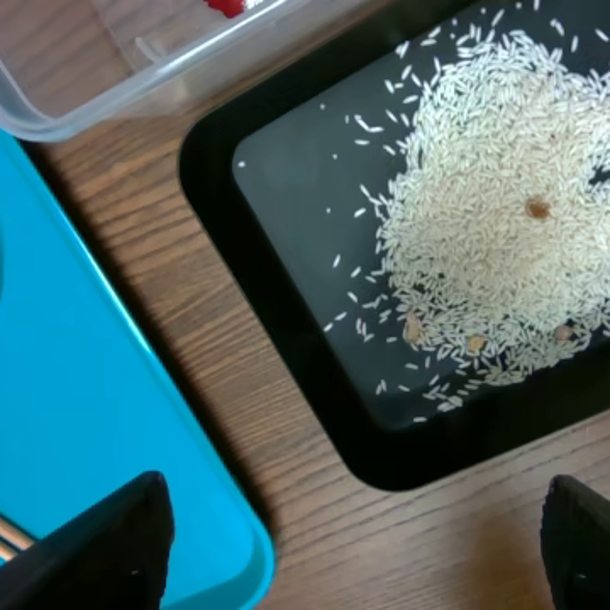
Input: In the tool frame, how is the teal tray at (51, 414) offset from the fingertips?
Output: left: 6.7 inches / down: 4.4 inches / forward: 7.0 inches
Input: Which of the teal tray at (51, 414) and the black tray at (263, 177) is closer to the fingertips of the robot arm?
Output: the black tray
